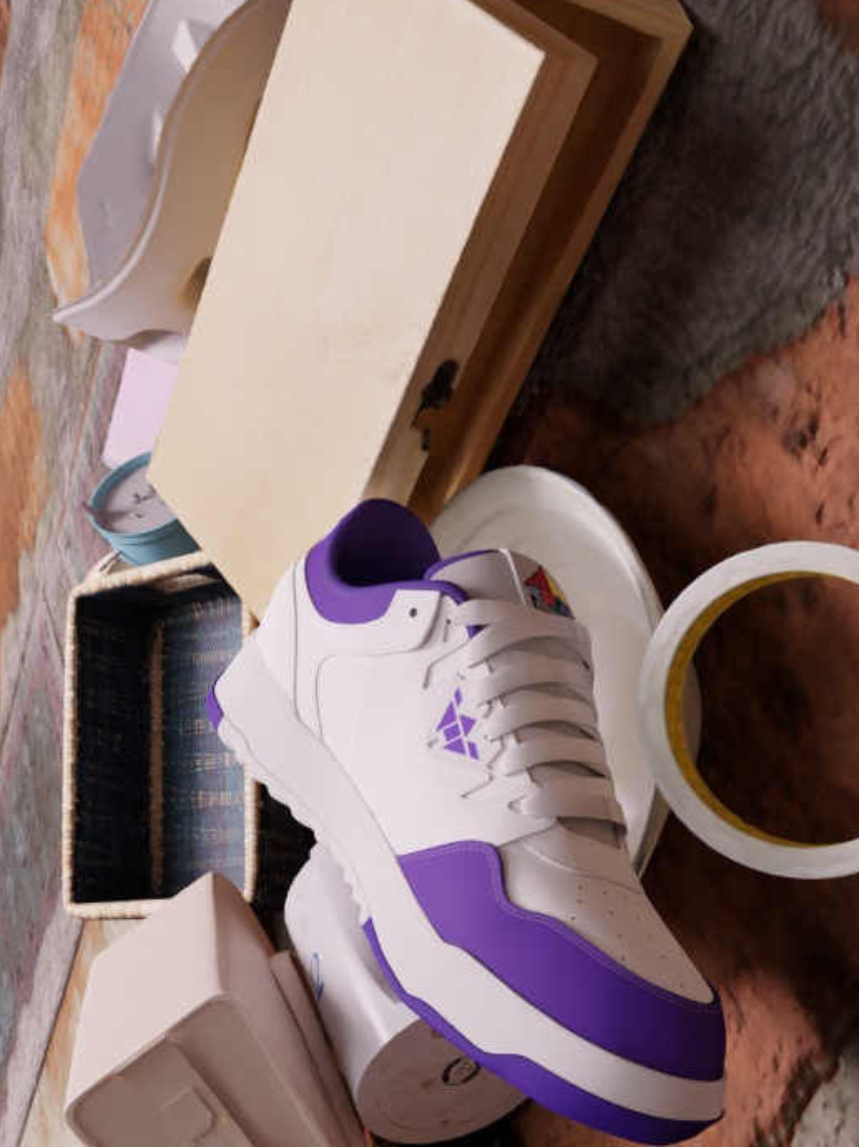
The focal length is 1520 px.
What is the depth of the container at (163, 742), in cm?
82.6
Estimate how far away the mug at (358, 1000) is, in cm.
60.6
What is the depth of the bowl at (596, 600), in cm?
55.3
